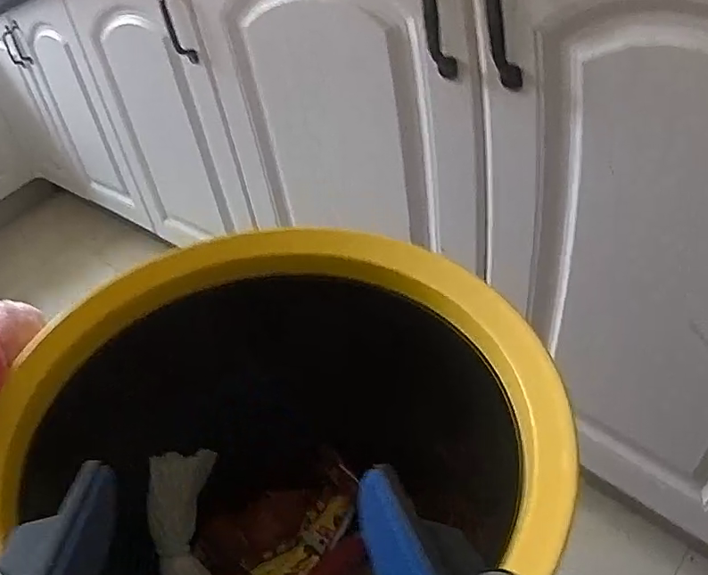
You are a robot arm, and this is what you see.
Operator: hey which is further back, the spot at pixel (15, 499) or the spot at pixel (289, 339)
Format: JSON
Robot: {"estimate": "spot at pixel (289, 339)"}
Operator: Which is nearer to the camera, would you say: the spot at pixel (69, 394) or the spot at pixel (558, 161)? Format: JSON
Robot: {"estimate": "spot at pixel (69, 394)"}
Operator: The spot at pixel (542, 357) is it farther from camera than the spot at pixel (650, 524)? Format: JSON
Robot: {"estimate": false}
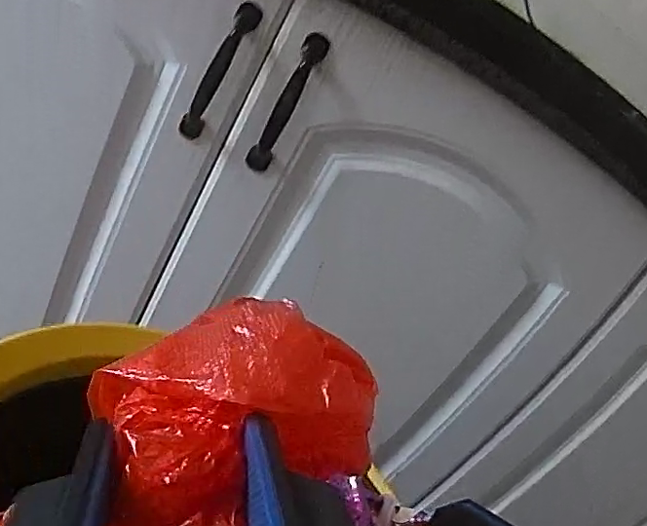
Operator: hey which is further back, the spot at pixel (6, 427) or the spot at pixel (578, 497)
Format: JSON
Robot: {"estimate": "spot at pixel (578, 497)"}
Operator: Which is nearer to the camera, would you say: the spot at pixel (243, 370) or the spot at pixel (481, 290)? Format: JSON
Robot: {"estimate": "spot at pixel (243, 370)"}
Operator: The spot at pixel (131, 374) is it farther from camera than the spot at pixel (362, 66)? Format: JSON
Robot: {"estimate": false}
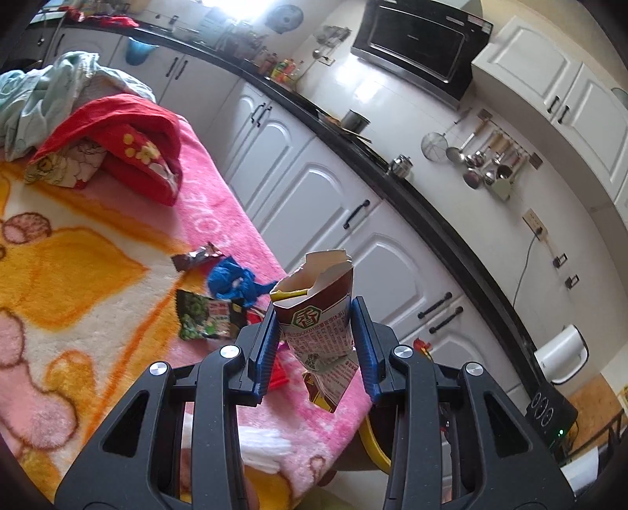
Operator: hey which is further back, the spot at pixel (265, 435) or the spot at pixel (473, 219)
Format: JSON
Robot: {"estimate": "spot at pixel (473, 219)"}
Operator: Which is nearer to the camera, would you say: the spot at pixel (246, 67) or the spot at pixel (426, 292)? Format: JSON
Robot: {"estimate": "spot at pixel (426, 292)"}
Operator: The spot at pixel (480, 166) is it farther from camera than the spot at pixel (384, 114)? Format: JSON
Robot: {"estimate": false}
